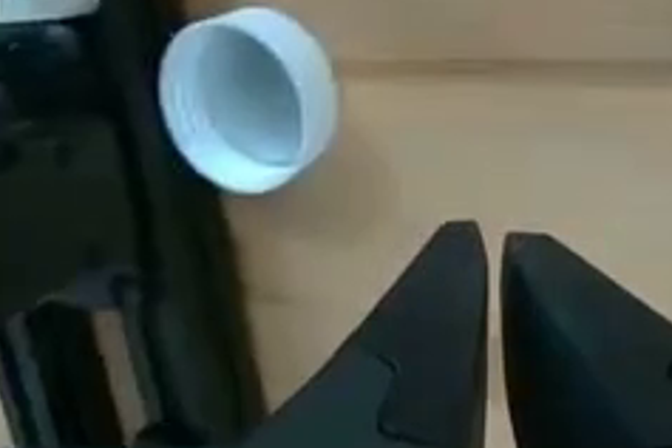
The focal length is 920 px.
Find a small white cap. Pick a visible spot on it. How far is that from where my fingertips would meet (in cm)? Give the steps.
Where the fingertips would meet: at (492, 263), depth ≈ 11.0 cm
Small white cap: at (250, 100), depth ≈ 19.3 cm
Ahead = object depth − fingertip depth = 19.3 − 11.0 = 8.3 cm
Right of the fingertips ≈ -4.3 cm
Down from the fingertips ≈ -2.0 cm
Total distance = √(ahead² + right² + down²) = √(8.3² + (-4.3)² + (-2.0)²) = 9.6 cm
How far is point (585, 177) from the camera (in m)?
0.171
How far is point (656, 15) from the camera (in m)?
0.155
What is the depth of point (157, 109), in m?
0.196
